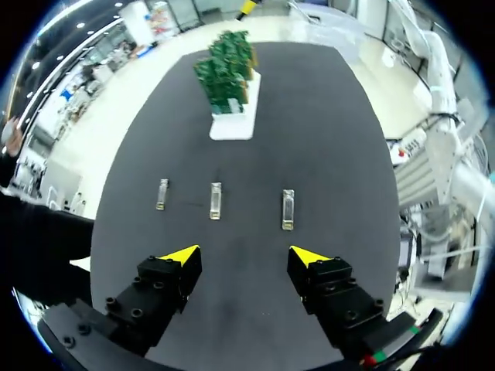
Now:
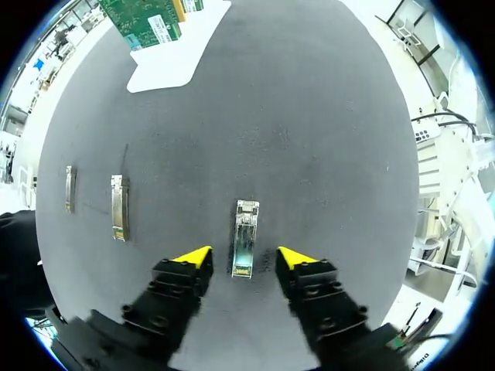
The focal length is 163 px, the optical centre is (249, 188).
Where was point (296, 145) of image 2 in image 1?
[308, 165]
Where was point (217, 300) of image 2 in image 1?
[274, 248]
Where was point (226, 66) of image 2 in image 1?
[268, 127]
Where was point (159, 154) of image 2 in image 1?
[241, 172]
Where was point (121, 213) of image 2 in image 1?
[219, 203]
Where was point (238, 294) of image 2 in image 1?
[286, 242]
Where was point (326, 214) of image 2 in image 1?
[327, 195]
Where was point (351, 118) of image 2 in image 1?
[336, 147]
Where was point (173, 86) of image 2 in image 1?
[242, 139]
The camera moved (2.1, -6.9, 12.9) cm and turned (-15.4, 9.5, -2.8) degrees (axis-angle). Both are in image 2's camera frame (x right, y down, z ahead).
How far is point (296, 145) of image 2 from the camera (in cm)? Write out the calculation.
In image 1: (308, 165)
Lens distortion: small
Corrected for the turn = (308, 165) rotated by (15.4, -9.5, 2.8) degrees = (284, 122)
Parallax in y = 122 - 145 = -23 px
Pixels from centre = 122 - 188 = -66 px
Depth = (focal length · move down - pixels from centre · move ahead) / parallax = (163 · (-6.9) - (-66) · 12.9) / (-23) = (-1124.7 - (-851.4)) / (-23) = -273.3 / (-23) = 11.9 cm
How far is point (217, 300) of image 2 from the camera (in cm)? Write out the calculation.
In image 1: (274, 248)
Lens distortion: too large to triangulate
Depth ≈ 11.1 cm
